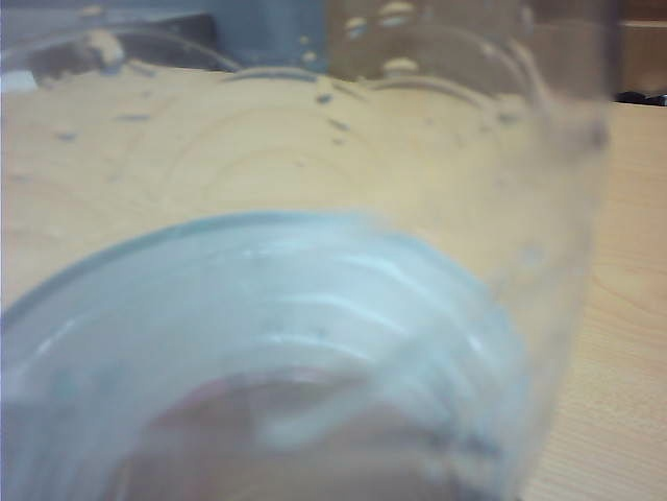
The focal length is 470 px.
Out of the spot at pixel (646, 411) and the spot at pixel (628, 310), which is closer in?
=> the spot at pixel (646, 411)
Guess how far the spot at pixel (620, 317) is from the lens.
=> approximately 24.7 cm
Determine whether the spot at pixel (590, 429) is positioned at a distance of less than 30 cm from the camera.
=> yes
